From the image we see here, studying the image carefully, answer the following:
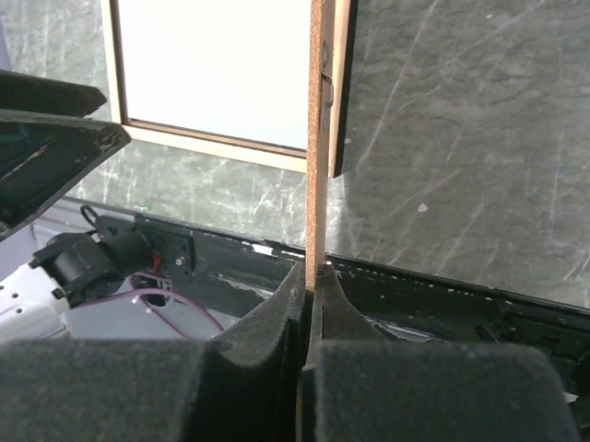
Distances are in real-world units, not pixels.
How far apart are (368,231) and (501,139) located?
0.165 m

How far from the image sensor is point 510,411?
2.8 cm

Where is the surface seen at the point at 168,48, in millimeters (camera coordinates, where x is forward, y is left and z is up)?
(506, 156, 214)

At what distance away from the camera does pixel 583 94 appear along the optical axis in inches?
12.05

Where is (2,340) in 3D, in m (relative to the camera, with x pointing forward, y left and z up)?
(0.459, 0.316, -0.130)

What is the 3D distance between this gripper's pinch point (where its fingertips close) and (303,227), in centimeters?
33.4

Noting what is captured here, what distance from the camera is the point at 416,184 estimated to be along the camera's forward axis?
398mm

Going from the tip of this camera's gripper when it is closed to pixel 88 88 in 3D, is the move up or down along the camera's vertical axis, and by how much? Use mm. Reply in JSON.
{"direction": "up", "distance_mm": 116}

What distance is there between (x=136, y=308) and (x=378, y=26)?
0.580 m

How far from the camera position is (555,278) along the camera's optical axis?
35.6cm

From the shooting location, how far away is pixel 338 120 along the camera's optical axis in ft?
1.340

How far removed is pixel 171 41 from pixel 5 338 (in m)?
0.387

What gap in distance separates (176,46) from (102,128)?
12.27 inches

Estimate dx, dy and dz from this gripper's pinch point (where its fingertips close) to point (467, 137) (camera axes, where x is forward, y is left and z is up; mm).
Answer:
(211, -154, 96)

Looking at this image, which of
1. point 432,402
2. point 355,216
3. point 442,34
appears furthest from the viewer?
point 355,216

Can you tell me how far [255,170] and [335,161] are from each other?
114 mm

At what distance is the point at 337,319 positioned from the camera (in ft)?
0.290

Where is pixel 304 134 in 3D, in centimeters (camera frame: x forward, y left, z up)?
(44.0, -1.2, 9.5)

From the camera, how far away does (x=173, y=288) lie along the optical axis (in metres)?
0.629

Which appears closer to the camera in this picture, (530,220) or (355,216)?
(530,220)

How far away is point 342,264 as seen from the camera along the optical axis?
46.9 centimetres

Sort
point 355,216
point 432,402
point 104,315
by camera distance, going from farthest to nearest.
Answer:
point 104,315, point 355,216, point 432,402

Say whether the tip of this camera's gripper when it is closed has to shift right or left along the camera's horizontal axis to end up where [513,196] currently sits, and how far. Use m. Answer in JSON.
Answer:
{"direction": "right", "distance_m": 0.196}

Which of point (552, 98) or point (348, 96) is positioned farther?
point (348, 96)

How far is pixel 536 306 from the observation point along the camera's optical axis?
371mm

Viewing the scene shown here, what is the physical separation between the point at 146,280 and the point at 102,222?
0.118 m

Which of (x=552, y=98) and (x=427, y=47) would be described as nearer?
(x=552, y=98)
